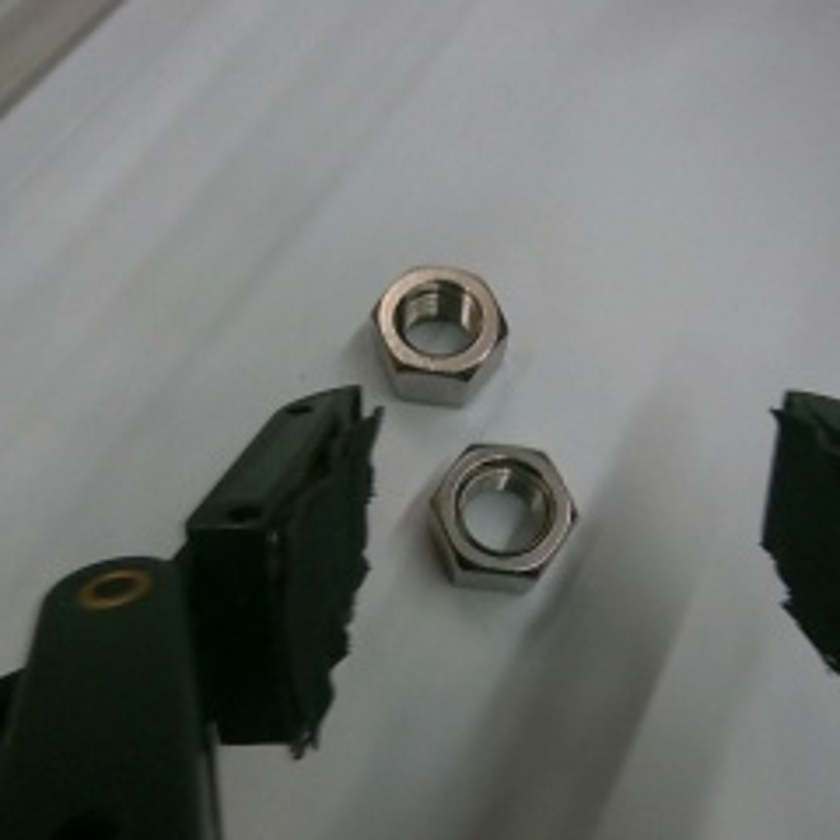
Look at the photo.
Is the large silver hex nut at pixel (491, 561) small enough across to fit a 1 cm opening? Write 1 for yes and 0 for no.
Answer:
0
